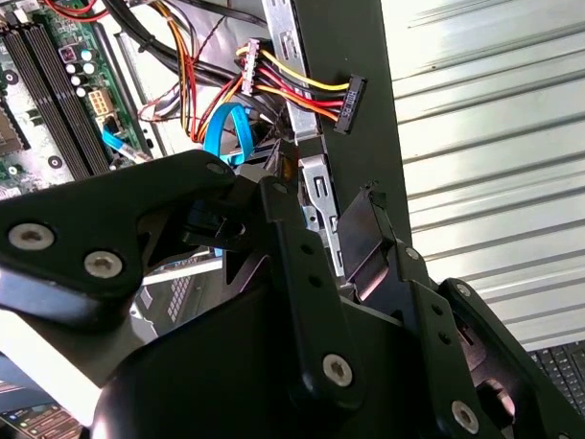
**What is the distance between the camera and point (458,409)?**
About 2.8 inches.

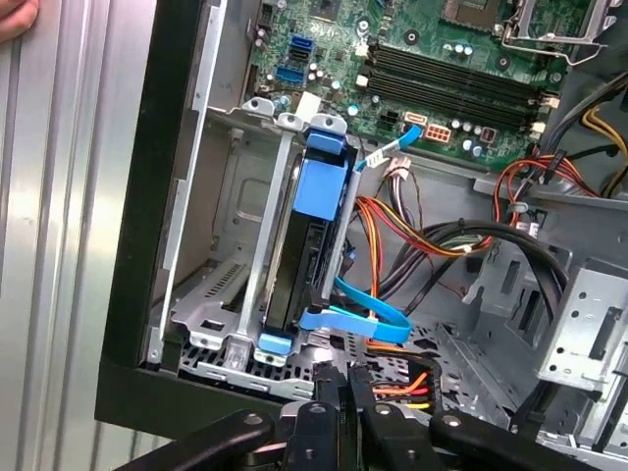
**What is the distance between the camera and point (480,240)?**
About 12.3 inches.

